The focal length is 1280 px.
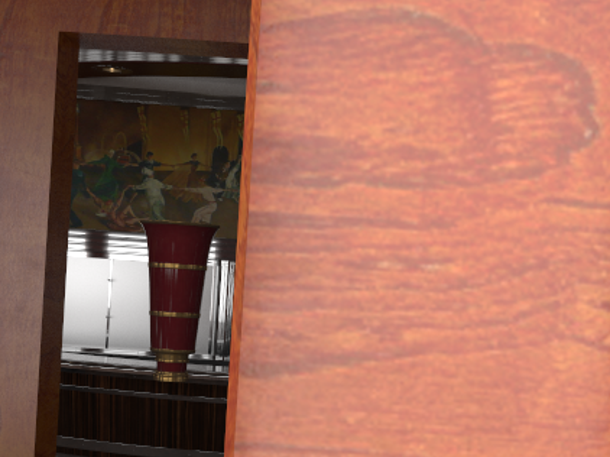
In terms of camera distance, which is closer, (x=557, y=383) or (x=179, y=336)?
(x=557, y=383)

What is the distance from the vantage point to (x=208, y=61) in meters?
10.7

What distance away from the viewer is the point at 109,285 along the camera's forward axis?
1340cm

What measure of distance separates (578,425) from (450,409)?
13 cm

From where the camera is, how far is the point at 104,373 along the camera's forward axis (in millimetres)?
10632

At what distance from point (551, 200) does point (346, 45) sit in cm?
26

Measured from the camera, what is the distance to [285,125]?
131 cm

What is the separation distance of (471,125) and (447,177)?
0.19 feet

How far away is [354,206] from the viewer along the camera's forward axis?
1305 mm

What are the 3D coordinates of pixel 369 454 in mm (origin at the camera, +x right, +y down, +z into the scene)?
(66, 231, 1293)

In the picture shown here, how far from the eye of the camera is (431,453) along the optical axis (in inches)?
51.0

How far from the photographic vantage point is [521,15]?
1.32 meters

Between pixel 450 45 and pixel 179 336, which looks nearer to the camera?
pixel 450 45

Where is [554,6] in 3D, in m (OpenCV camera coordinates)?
(0.25, -0.23, 1.32)

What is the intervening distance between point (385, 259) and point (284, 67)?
0.72 feet

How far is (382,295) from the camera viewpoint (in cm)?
130

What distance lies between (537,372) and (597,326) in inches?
3.1

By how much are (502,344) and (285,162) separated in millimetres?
288

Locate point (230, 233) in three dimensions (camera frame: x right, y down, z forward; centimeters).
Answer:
(-77, 6, 1332)

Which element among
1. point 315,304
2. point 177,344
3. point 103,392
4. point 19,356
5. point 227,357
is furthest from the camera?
point 227,357

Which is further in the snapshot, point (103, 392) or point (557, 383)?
point (103, 392)

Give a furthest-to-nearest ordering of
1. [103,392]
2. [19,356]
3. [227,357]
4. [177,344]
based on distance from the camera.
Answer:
[227,357]
[103,392]
[177,344]
[19,356]

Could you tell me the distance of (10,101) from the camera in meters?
3.81
